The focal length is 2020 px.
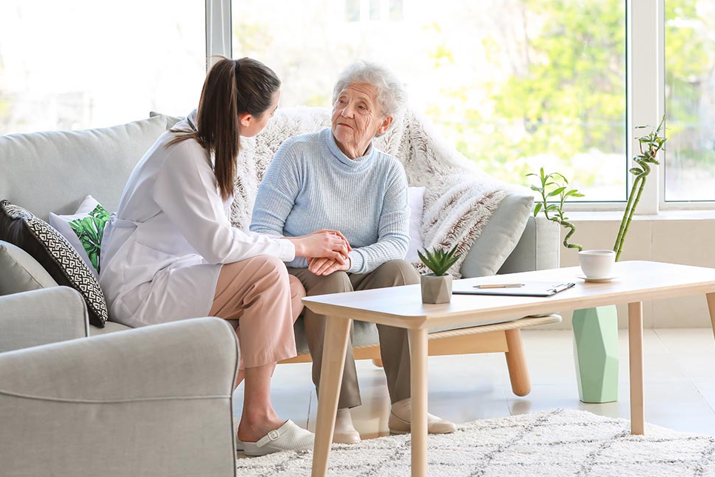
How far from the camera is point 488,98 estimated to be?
9.03 meters

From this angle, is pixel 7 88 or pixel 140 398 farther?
pixel 7 88

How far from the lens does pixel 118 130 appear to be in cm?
629

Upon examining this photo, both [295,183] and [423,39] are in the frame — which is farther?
[423,39]

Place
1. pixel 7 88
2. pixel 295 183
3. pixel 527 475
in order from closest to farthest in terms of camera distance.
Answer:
pixel 527 475, pixel 295 183, pixel 7 88

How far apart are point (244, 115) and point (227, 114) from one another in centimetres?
10

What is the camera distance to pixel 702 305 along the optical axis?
8.46m

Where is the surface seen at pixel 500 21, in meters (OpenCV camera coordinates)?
(0.63, -0.96, 8.96)

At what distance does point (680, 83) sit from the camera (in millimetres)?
8976

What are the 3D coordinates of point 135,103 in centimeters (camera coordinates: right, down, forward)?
(-96, -59, 877)

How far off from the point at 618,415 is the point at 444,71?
3.42 metres

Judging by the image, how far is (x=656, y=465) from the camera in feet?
15.7

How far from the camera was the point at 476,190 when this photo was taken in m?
6.62

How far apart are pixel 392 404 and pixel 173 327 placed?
2.42 m

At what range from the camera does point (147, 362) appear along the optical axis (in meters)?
3.10

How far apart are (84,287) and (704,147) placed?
184 inches

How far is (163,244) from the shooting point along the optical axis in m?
5.32

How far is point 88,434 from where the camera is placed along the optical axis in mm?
2990

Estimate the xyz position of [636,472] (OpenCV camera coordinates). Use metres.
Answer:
(0.65, 0.54, 4.70)

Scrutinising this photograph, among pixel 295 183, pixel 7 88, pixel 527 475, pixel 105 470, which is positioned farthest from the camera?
pixel 7 88

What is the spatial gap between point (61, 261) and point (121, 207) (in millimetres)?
450

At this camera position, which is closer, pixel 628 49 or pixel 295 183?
pixel 295 183

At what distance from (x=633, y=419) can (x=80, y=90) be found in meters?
4.06
